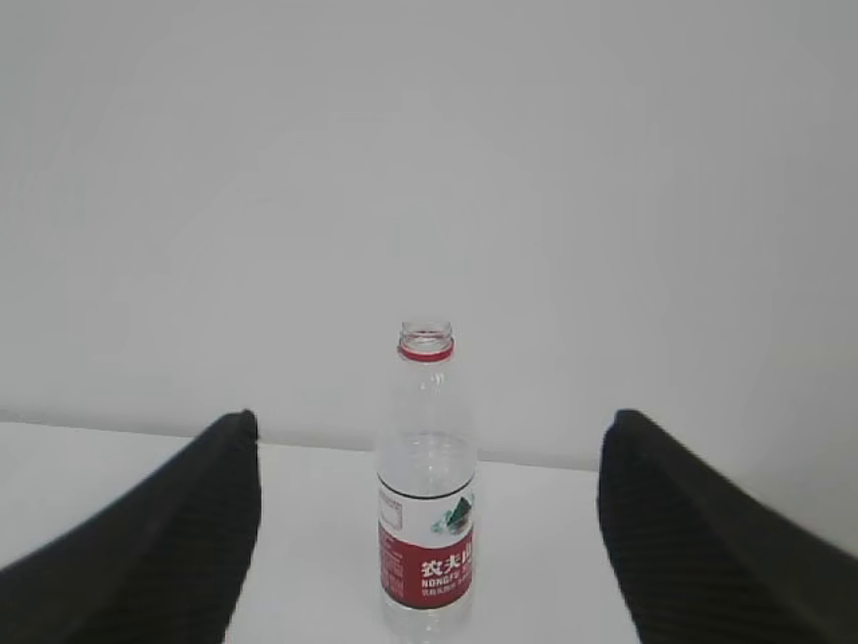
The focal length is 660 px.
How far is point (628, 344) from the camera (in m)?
0.556
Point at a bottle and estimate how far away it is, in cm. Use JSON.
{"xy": [426, 442], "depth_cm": 37.8}
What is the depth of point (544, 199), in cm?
51.3
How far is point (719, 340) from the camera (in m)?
0.542
